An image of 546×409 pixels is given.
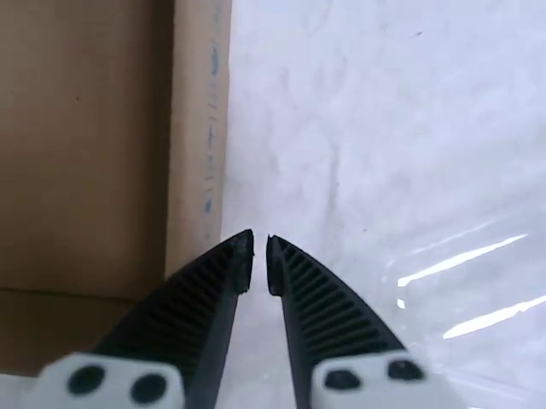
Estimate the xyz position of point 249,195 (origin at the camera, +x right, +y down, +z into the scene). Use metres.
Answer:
(-0.008, -0.001, 0.171)

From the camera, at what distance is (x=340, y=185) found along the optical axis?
168 millimetres

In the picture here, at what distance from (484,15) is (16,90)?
20.4 centimetres

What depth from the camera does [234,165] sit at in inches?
6.72

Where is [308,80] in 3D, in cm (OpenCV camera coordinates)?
(1.7, -5.0, 16.5)

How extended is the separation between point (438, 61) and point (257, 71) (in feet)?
0.245

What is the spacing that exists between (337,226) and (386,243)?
0.072ft

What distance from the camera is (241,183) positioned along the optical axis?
6.74 inches

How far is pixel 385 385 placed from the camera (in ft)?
0.250

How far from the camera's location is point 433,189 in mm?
163

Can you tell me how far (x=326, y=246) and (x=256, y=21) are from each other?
10.1 cm

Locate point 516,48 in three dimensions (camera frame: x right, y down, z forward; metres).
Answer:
(0.100, -0.061, 0.156)

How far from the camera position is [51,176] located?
17.8cm

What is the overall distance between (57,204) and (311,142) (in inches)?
4.70

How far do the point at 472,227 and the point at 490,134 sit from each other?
0.130 feet

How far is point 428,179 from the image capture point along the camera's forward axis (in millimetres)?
163

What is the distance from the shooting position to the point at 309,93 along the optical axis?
16.5cm

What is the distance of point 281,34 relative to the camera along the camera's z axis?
164mm
